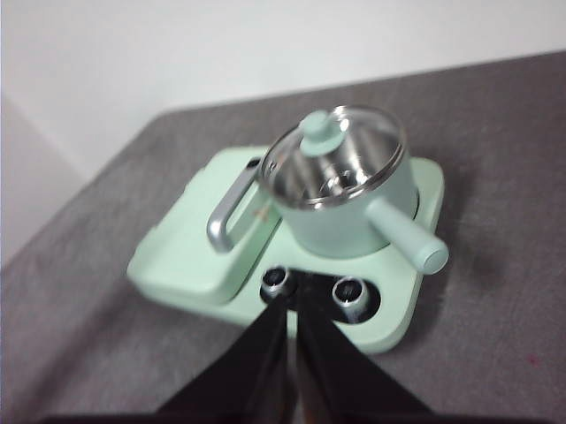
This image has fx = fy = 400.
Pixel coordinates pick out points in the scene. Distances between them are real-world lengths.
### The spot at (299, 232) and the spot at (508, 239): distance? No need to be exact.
23 cm.

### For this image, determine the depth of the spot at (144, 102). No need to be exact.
113 cm.

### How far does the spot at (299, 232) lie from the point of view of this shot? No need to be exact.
43 cm.

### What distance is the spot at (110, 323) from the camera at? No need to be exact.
58 cm.

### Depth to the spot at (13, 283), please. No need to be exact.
75 cm.

